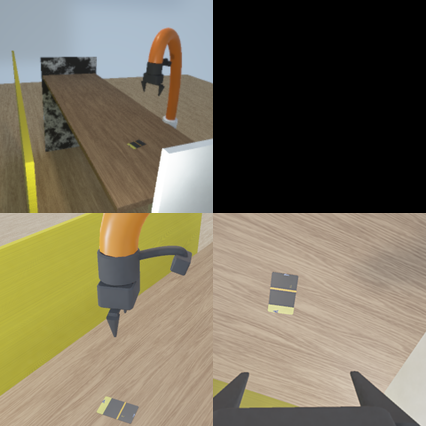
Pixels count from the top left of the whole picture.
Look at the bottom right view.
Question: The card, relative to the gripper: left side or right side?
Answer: left

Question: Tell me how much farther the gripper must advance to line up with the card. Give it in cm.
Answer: 27.0

